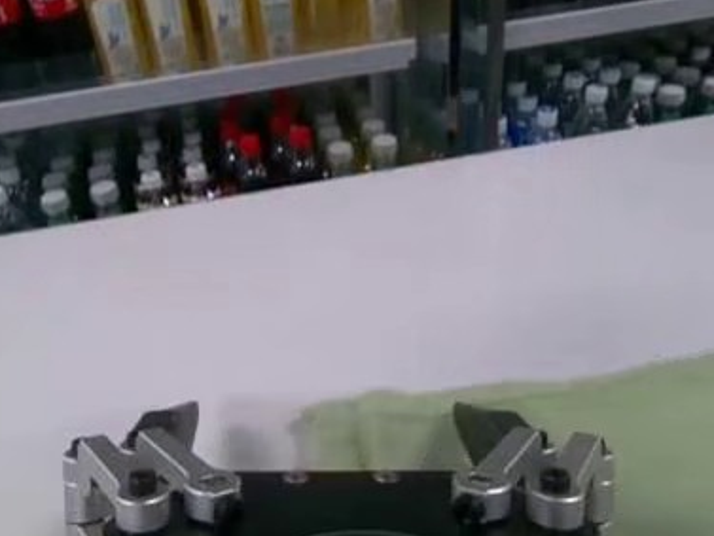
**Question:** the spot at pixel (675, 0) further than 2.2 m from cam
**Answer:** No.

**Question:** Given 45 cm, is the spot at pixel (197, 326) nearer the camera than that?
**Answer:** Yes.

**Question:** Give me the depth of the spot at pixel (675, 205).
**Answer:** Looks like 35.1 cm.

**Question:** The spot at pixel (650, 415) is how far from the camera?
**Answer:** It's roughly 23.7 cm from the lens.

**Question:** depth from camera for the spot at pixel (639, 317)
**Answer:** Somewhere near 27.9 cm.

